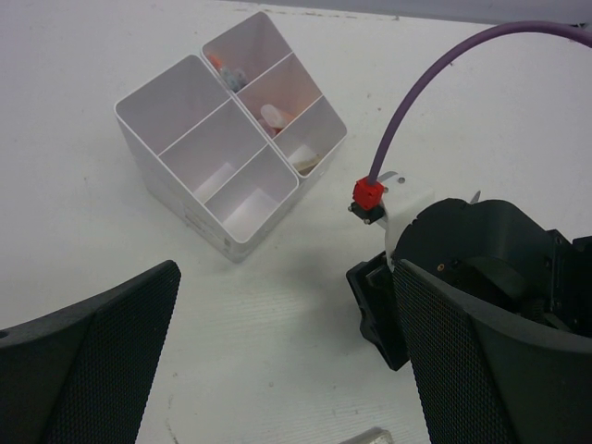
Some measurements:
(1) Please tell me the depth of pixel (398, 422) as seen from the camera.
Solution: Roughly 36.8 cm.
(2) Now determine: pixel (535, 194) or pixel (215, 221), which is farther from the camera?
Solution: Pixel (535, 194), I'd say.
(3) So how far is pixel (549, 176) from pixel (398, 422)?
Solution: 44.3 cm or so.
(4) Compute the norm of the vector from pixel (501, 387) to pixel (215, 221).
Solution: Just about 27.5 cm.
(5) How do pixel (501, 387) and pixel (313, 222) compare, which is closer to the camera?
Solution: Pixel (501, 387) is closer to the camera.
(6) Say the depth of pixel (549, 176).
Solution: Pixel (549, 176) sits about 55.7 cm away.
